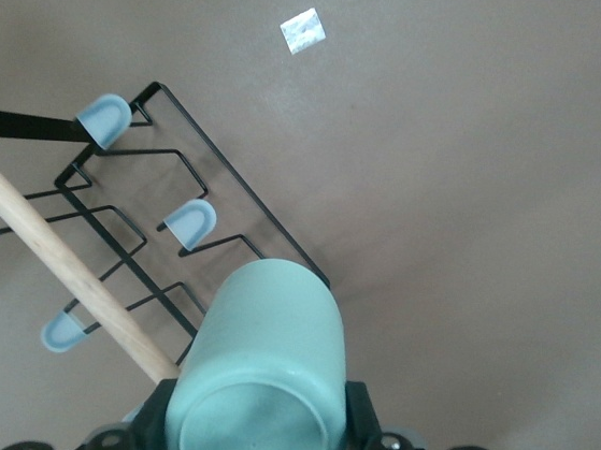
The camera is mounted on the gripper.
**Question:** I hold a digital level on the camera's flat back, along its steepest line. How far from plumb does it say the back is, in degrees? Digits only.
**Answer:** 79

